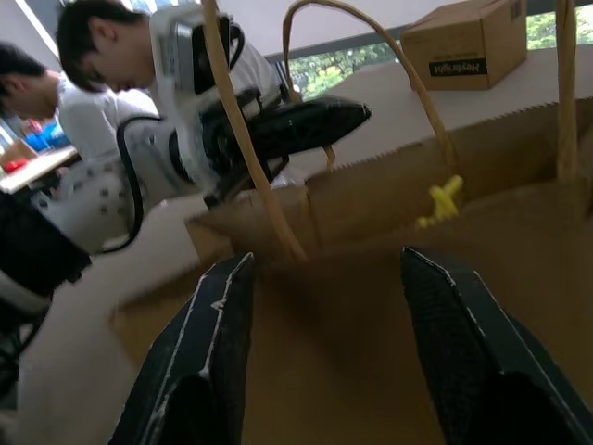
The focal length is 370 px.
Prompt: Is pixel [350, 84] more distant from the camera than 0.42 meters? Return a boolean.
Response: true

Prompt: Say the depth of pixel [304, 115].
Response: 0.215 meters

Prompt: Find out if pixel [449, 424] is farther than 0.05 meters from the camera
Return a boolean.
Response: true

Prompt: dist pixel [456, 182] to pixel [449, 424]?
Response: 0.152 meters

Prompt: From where this photo was taken, how far away is pixel [456, 182]?
Response: 0.197 meters

Prompt: Pixel [445, 32] or pixel [74, 216], farther from camera?
Response: pixel [445, 32]

Prompt: Estimate depth: pixel [488, 31].
Response: 0.487 meters

Prompt: How far apart, point to point, are pixel [74, 216] and pixel [304, 115]?
Response: 0.175 meters

